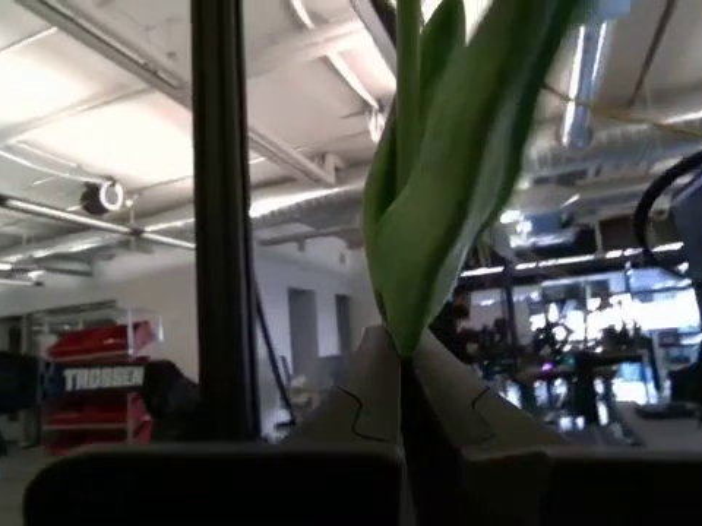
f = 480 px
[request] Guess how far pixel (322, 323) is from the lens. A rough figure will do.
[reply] 5.3 metres
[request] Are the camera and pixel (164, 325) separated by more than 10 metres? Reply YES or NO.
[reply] NO
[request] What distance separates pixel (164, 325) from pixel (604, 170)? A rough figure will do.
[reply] 4.7 metres
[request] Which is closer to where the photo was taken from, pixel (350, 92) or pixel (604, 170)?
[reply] pixel (350, 92)
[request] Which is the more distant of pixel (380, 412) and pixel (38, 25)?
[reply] pixel (38, 25)
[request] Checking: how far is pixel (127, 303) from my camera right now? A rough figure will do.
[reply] 5.0 metres
